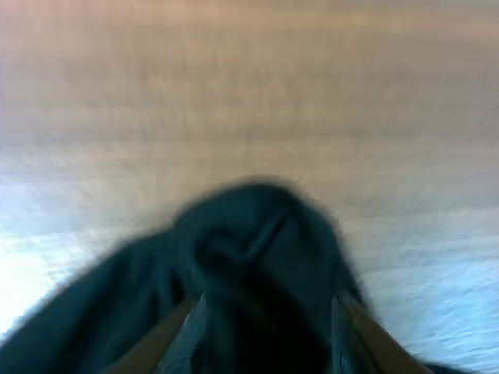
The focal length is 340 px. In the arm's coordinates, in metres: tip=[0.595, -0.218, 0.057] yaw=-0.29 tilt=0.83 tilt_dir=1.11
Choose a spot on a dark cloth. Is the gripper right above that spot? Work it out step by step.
Dark cloth: pixel (245, 254)
Spot straight below the gripper: (248, 309)
Offset right in the image ≈ -0.002 m
Offset up in the image ≈ 0.022 m
Image right, in the arm's axes = (cos(yaw), sin(yaw)) = (cos(-0.29), sin(-0.29)) = (0.958, -0.286)
Image up, in the arm's axes = (-sin(yaw), cos(yaw)) = (0.286, 0.958)
Move = offset right × image right + offset up × image up = -0.002 × (0.958, -0.286) + 0.022 × (0.286, 0.958) = (0.004, 0.022) m
Goal = tip + move = (0.595, -0.218) + (0.004, 0.022) = (0.599, -0.196) m
Length of the move = √(0.004² + 0.022²) = 0.022 m
Lined up (within 0.02 m)? 0.022 ≥ 0.02, so no
